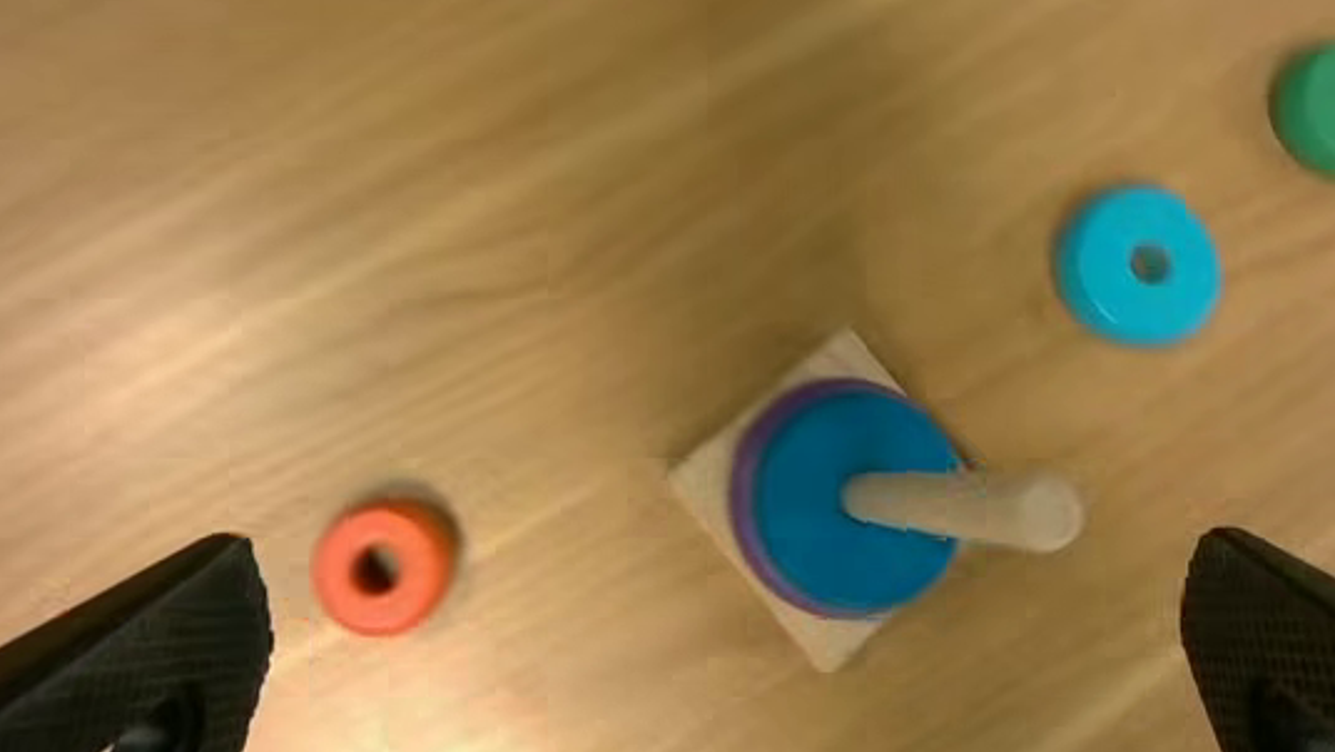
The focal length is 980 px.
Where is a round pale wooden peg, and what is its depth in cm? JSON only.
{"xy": [995, 509], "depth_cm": 18.7}
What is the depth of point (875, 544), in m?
0.29
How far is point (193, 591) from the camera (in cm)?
7.2
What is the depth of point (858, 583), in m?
0.29
